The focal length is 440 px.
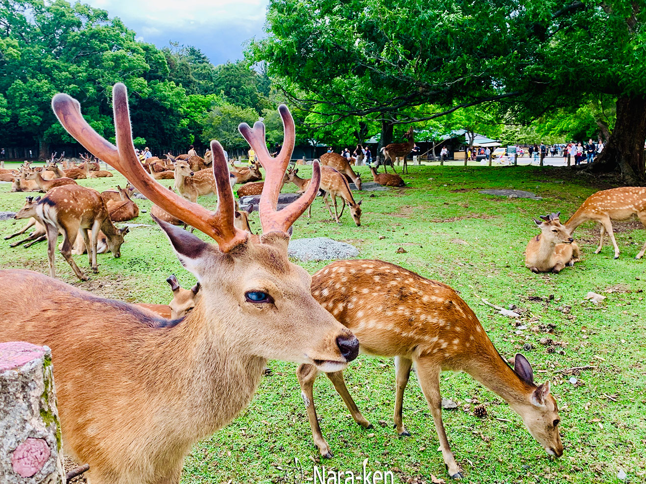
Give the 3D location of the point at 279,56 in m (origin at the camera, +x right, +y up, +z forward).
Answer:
(-1.11, 4.74, 11.09)

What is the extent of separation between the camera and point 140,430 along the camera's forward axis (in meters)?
1.69

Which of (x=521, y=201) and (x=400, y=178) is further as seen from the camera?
(x=400, y=178)

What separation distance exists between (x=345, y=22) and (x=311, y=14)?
107 centimetres

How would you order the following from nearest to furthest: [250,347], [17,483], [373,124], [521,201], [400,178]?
[17,483], [250,347], [521,201], [400,178], [373,124]

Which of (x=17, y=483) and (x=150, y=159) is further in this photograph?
(x=150, y=159)

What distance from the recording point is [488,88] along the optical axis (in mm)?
12081

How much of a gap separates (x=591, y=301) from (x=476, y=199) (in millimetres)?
7013

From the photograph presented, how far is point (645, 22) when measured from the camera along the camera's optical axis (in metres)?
7.73

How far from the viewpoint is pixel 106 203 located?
10311mm

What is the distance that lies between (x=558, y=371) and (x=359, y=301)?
1.97 metres

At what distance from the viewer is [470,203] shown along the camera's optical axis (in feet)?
37.1

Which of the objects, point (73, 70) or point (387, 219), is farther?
point (73, 70)

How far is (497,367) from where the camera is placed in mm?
2882

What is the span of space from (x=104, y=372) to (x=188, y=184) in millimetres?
9610

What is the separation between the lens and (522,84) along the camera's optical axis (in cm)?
1065

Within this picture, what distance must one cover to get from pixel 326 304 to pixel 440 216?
758 cm

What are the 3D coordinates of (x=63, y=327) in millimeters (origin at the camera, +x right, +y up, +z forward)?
(-1138, -374, 1923)

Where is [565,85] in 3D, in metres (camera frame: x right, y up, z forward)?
(5.87, 3.79, 10.54)

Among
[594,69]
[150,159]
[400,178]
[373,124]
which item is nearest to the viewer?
[594,69]

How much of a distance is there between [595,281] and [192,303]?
5.17 meters

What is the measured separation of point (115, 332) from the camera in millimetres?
1929

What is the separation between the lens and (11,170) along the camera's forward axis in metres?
20.8
